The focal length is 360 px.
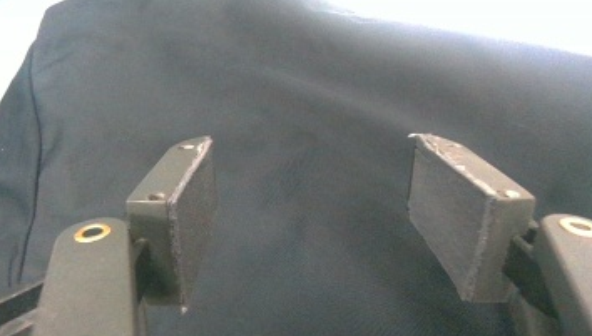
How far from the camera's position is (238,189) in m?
0.157

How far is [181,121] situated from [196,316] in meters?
0.087

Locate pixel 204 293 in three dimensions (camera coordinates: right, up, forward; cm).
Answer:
(-3.7, -5.1, 14.6)

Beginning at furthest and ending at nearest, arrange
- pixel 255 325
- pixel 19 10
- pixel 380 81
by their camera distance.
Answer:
pixel 19 10, pixel 380 81, pixel 255 325

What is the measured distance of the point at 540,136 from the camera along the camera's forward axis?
0.468 ft

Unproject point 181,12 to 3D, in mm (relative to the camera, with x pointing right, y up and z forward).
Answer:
(-61, 82, 191)

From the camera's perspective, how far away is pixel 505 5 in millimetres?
198

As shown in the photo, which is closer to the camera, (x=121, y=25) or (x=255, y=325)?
(x=255, y=325)

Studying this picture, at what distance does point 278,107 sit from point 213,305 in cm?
8.7

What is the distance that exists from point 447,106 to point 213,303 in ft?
0.414

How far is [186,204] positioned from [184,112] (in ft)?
0.337

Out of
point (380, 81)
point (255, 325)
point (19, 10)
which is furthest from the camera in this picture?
point (19, 10)

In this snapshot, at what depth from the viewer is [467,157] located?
0.301ft

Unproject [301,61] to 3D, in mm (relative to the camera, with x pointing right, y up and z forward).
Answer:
(3, 51, 174)

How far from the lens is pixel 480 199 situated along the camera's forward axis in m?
0.078

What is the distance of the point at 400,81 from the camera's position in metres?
0.163

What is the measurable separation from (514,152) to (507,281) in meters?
0.082

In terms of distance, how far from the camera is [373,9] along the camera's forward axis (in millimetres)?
217

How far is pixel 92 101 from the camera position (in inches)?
6.99

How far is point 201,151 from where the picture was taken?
0.310 feet

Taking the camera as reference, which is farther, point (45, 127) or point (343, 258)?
point (45, 127)

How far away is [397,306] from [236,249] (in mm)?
66
